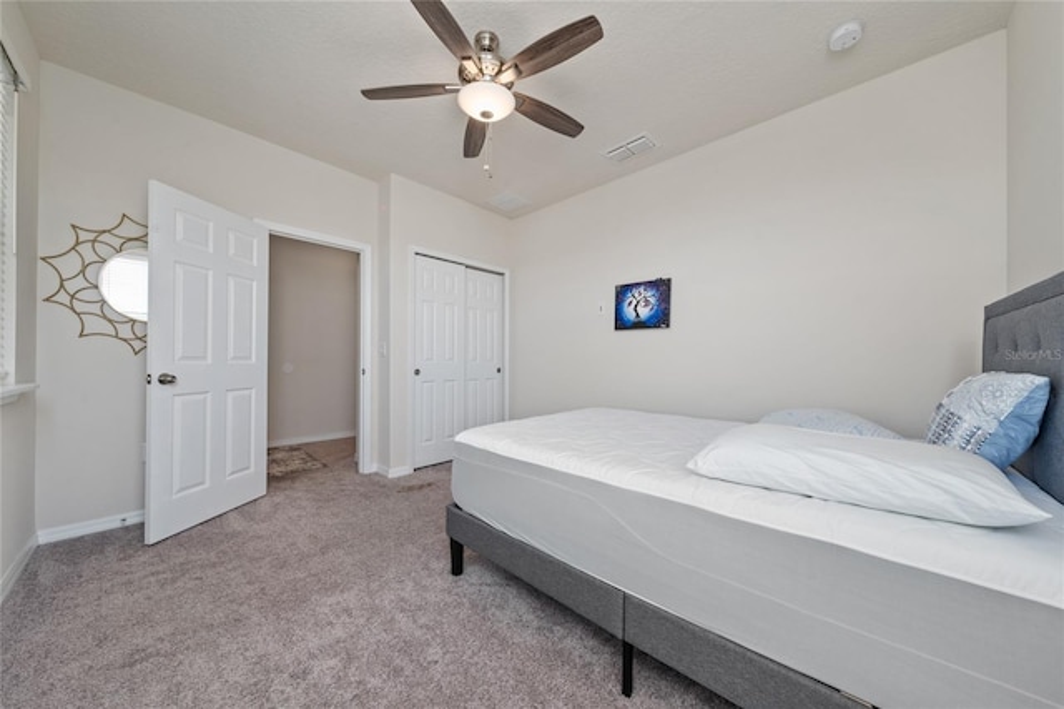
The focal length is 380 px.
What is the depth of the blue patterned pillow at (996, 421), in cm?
104.9
